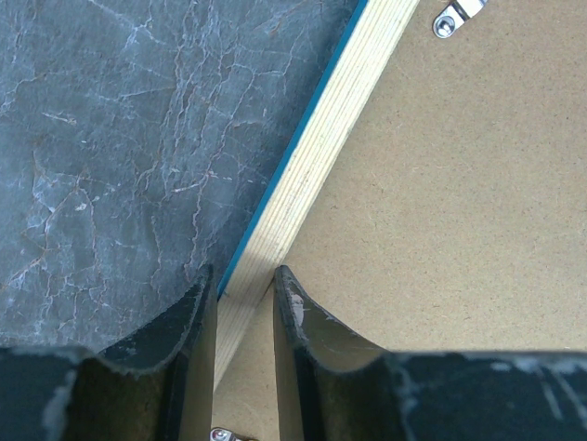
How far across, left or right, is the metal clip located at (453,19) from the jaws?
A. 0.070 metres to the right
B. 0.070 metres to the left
A
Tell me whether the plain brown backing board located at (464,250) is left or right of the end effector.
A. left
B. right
B
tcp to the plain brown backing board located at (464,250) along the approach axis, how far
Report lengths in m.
0.007 metres
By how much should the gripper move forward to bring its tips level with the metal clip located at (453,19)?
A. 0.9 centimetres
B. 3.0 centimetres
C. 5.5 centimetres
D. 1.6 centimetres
C
